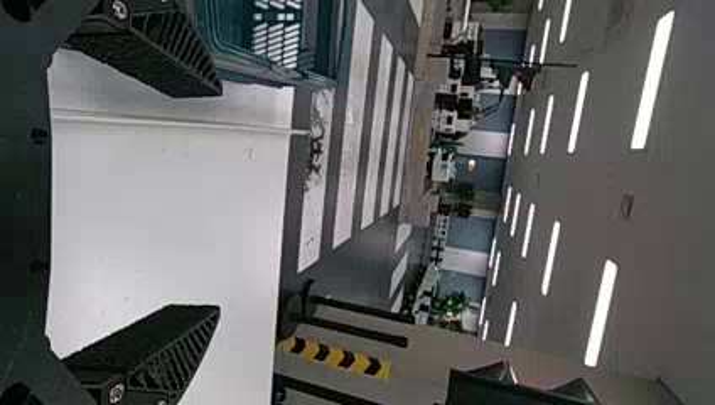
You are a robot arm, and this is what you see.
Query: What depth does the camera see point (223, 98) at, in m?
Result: 0.544 m
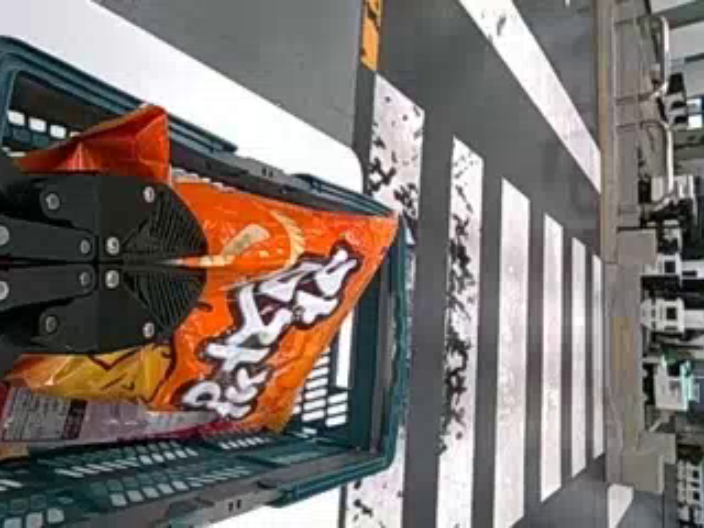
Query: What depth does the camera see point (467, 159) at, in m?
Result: 2.712 m
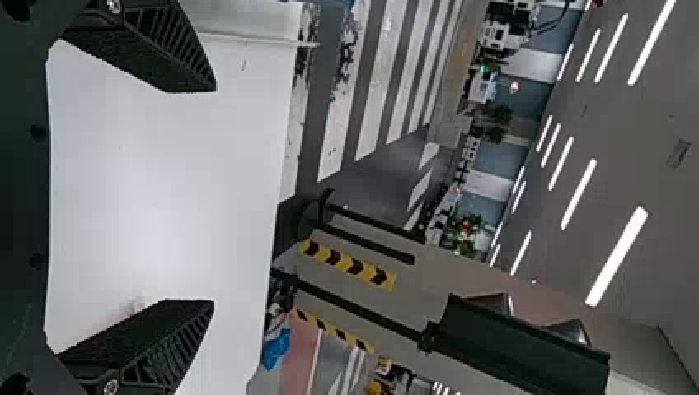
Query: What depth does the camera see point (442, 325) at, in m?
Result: 1.748 m
